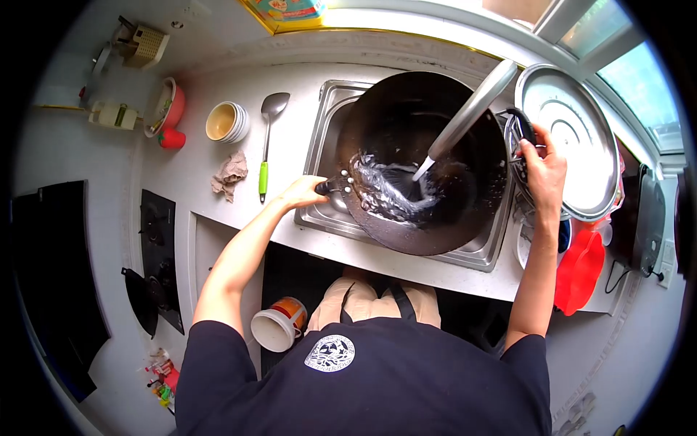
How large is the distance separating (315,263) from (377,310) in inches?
50.68

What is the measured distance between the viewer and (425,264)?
0.57 metres

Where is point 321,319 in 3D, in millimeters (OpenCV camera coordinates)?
(-74, 237, 505)

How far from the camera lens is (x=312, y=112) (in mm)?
575

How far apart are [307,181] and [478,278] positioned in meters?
0.51

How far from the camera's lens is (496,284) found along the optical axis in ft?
1.72

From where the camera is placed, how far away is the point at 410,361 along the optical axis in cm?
22.5

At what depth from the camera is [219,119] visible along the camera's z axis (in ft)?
1.79

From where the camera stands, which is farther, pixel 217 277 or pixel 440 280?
pixel 440 280

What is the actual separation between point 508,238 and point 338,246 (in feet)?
1.58

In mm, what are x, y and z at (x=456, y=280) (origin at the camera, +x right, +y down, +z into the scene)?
(284, 160, 548)

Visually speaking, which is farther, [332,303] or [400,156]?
[332,303]

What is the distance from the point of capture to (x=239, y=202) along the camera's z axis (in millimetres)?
662

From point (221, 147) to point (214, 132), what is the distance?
0.314ft

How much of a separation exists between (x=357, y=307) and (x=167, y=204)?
923mm

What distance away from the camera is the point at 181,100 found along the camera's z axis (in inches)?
23.51

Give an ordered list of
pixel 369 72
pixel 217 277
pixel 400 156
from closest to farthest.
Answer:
pixel 217 277 → pixel 400 156 → pixel 369 72

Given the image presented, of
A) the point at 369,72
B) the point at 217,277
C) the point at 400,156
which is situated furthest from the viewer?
the point at 369,72

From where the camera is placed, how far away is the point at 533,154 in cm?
21.8

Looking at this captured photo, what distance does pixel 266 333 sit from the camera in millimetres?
1274

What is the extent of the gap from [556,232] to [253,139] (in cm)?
76.7

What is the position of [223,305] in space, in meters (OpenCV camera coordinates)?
(-0.182, 0.118, 0.263)
